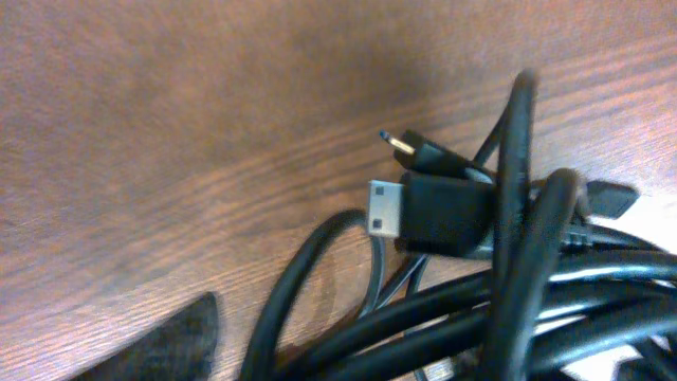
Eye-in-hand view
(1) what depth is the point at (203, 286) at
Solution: 17.5 centimetres, roughly.
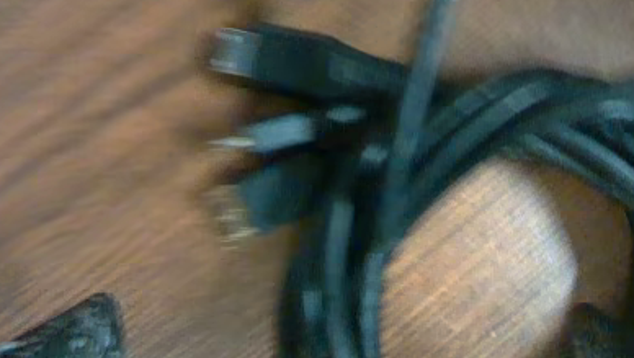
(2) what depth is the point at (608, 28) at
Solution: 13.4 centimetres, roughly.
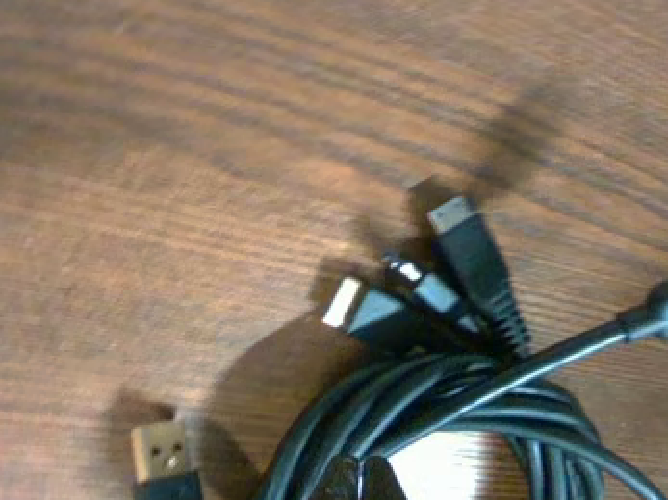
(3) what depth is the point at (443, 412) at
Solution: 15.1 centimetres, roughly.
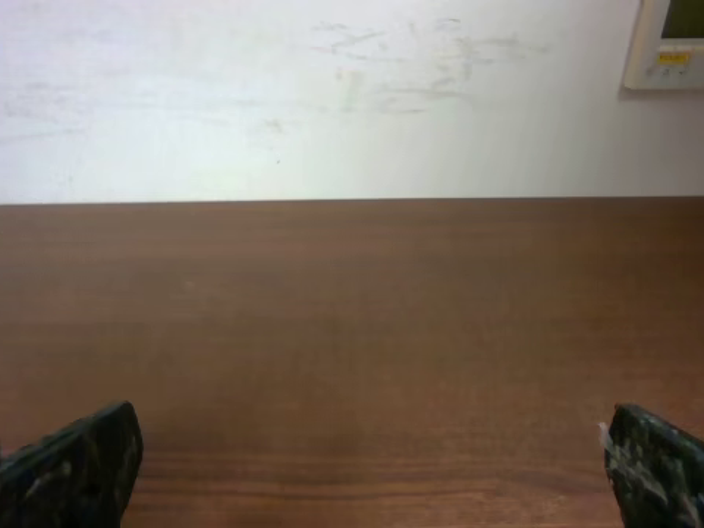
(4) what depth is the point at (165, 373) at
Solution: 35.8 centimetres, roughly.
